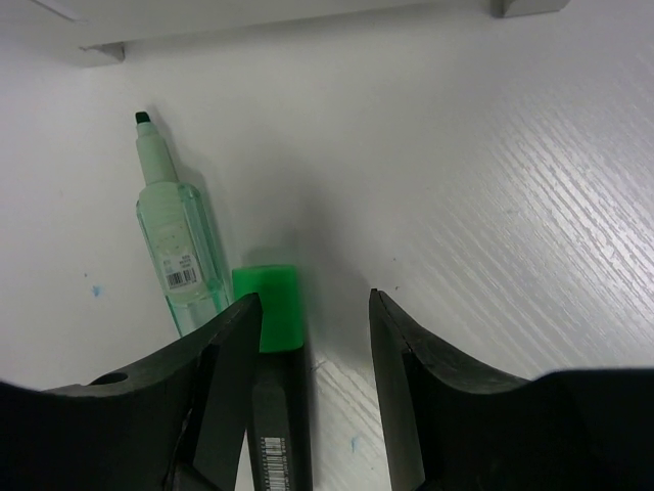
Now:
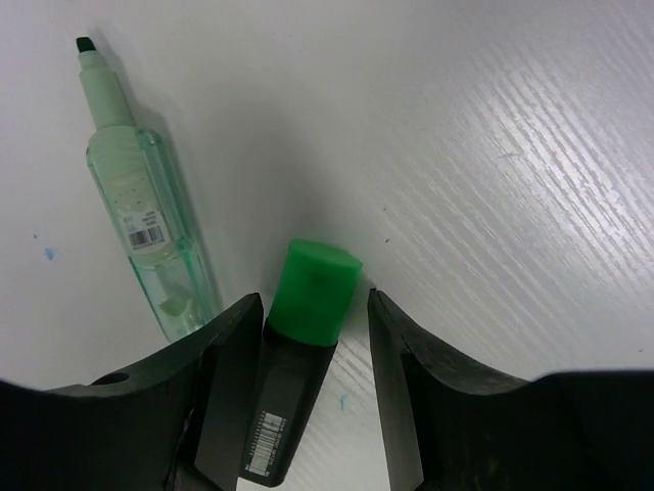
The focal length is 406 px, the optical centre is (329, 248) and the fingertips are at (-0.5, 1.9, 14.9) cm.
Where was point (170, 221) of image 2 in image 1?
[202, 264]
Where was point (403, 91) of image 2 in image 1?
[410, 155]
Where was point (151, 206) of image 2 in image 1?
[187, 250]
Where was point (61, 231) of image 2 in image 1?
[108, 271]
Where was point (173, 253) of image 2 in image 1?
[204, 292]
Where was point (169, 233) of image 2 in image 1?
[201, 275]
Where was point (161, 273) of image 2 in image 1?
[193, 311]
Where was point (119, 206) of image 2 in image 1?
[160, 250]
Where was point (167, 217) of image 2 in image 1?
[200, 260]
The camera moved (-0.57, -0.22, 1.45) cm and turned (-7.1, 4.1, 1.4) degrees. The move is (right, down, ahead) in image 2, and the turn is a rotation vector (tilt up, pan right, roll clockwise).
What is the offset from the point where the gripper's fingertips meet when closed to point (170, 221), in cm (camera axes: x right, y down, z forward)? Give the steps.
In image 1: (202, 264)
Lens distortion: small
Corrected for the turn = (202, 264) rotated by (7.1, -4.1, -1.4) degrees = (169, 217)
Disparity in y = 217 - 221 = -4 px, too small to triangulate
Estimated depth ≈ 14.3 cm
Right of the camera = (x - centre x) * depth / focal length = (170 - 329) * 14.3 / 406 = -5.6 cm
Down from the camera = (y - centre y) * depth / focal length = (221 - 248) * 14.3 / 406 = -1.0 cm
From the fingertips = (right, down, depth) - fingertips = (-5.6, -1.0, 14.3) - (-0.5, 1.9, 14.9) = (-5.1, -2.9, -0.6) cm
Between the fingers? no
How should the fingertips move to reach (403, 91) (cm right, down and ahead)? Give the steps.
In image 1: (410, 155)
Lens distortion: small
Corrected for the turn = (410, 155) rotated by (7.1, -4.1, -1.4) degrees = (380, 100)
Disparity in x = 380 - 403 = -23 px
Pixels from centre = 380 - 329 = 51 px
Depth = (focal length * move right - pixels from centre * move ahead) / disparity = (406 * (-0.57) - 51 * 1.45) / (-23) = (-231.42 - 73.95) / (-23) = -305.37 / (-23) = 13.3 cm
Right of the camera = (x - centre x) * depth / focal length = (403 - 329) * 13.3 / 406 = 2.4 cm
Down from the camera = (y - centre y) * depth / focal length = (91 - 248) * 13.3 / 406 = -5.1 cm
From the fingertips = (right, down, depth) - fingertips = (2.4, -5.1, 13.3) - (-0.5, 1.9, 14.9) = (2.9, -7.0, -1.6) cm
Between the fingers? no
